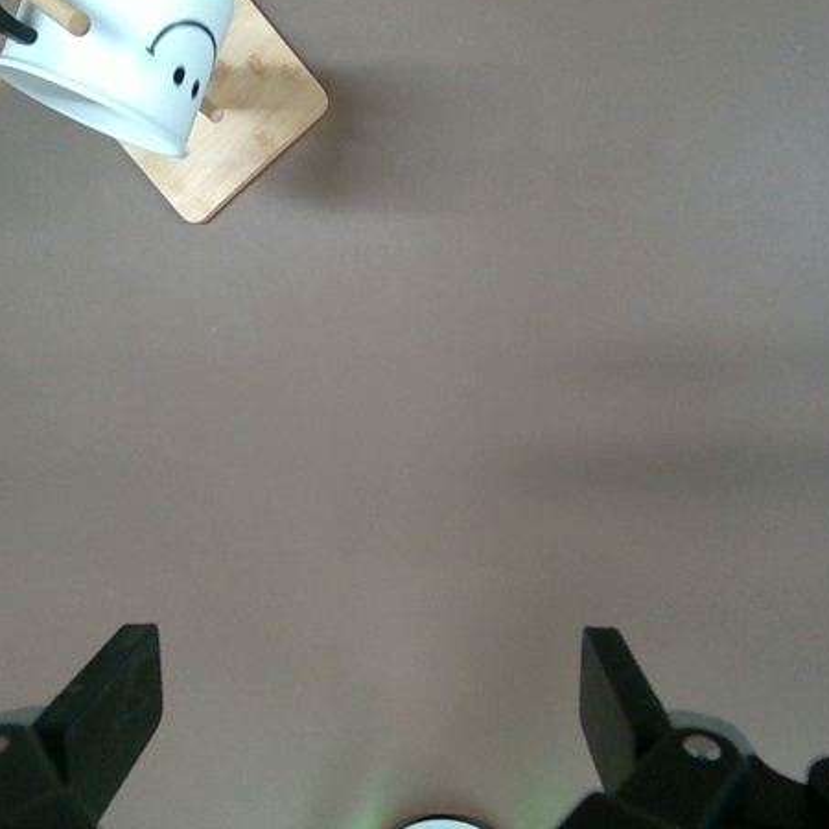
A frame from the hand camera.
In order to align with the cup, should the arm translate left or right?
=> left
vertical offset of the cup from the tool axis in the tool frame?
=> 19.2 cm up
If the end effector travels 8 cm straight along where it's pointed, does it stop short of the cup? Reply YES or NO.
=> YES
